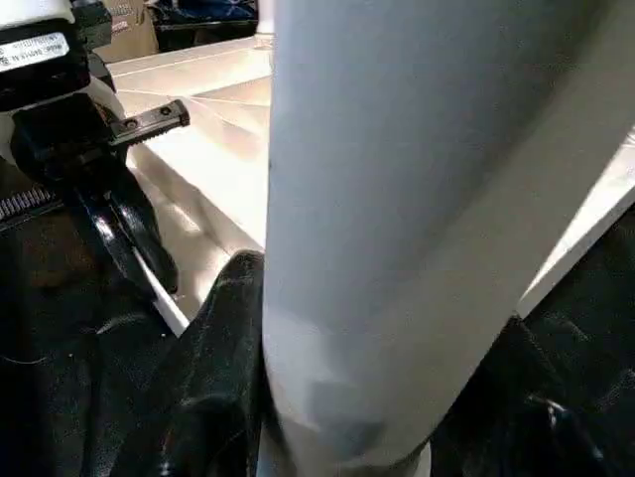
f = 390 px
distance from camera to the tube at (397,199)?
roughly 0.049 meters

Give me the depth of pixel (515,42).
roughly 0.038 meters

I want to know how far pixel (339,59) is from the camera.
roughly 0.044 meters

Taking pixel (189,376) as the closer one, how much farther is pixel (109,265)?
roughly 0.189 meters

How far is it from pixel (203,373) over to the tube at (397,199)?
roughly 0.040 meters

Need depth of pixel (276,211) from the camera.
roughly 0.060 meters

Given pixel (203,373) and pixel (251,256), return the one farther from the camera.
pixel (251,256)

